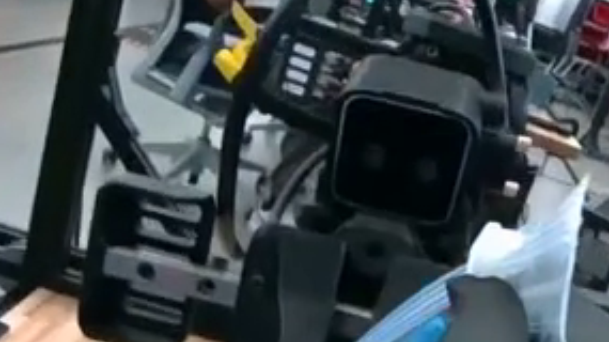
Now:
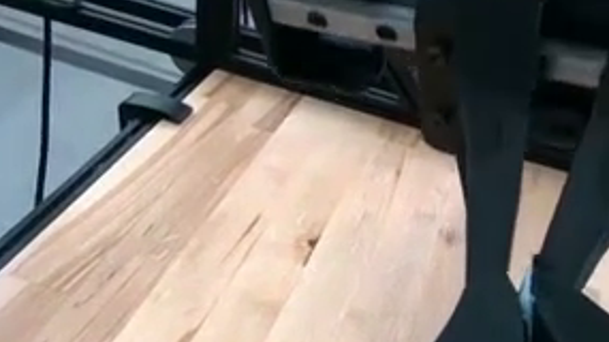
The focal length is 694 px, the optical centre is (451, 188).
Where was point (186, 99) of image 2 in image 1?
[4, 317]
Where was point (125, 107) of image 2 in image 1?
out of view
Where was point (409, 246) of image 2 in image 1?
out of view
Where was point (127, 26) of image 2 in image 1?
out of view
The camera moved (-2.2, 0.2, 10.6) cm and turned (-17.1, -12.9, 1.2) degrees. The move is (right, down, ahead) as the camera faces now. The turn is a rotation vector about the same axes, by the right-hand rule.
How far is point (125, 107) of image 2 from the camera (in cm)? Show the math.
Match in image 1: out of view, so can't triangulate
Depth by eye ≈ 63.8 cm
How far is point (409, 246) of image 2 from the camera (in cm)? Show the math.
Match in image 1: out of view, so can't triangulate
Depth by eye ≈ 58.2 cm
